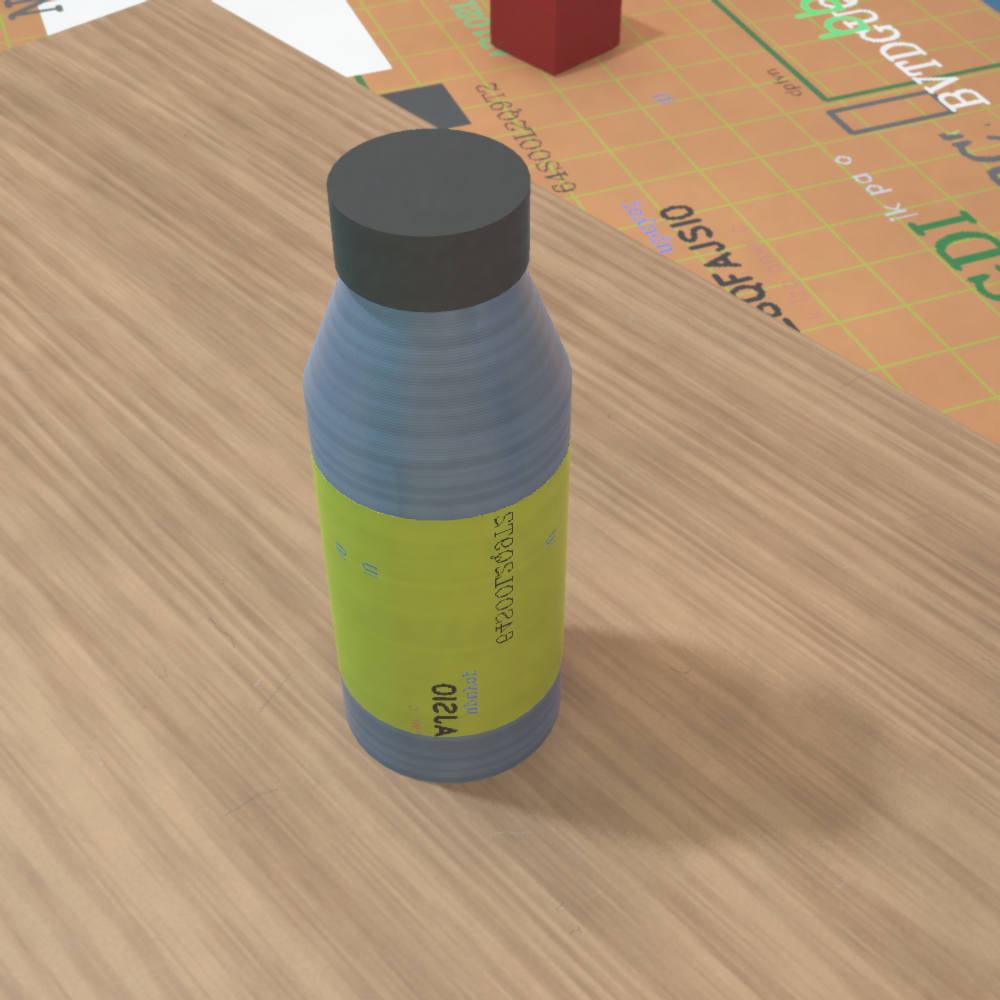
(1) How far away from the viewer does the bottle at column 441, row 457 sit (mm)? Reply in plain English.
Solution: In camera coordinates, the bottle at column 441, row 457 has a depth of 220 mm.
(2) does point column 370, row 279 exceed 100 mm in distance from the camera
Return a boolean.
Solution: true
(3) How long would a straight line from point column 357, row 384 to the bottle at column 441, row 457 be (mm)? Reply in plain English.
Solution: A straight line from point column 357, row 384 to the bottle at column 441, row 457 would be 17 mm long.
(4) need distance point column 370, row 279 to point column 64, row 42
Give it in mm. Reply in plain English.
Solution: The actual distance between point column 370, row 279 and point column 64, row 42 is close to 350 mm.
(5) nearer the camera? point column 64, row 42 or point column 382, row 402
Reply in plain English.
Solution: Comparing how far point column 64, row 42 and point column 382, row 402 are from the camera, the nearer is point column 382, row 402.
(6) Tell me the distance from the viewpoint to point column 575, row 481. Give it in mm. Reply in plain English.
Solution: Measured from the camera, point column 575, row 481 is 340 mm away.
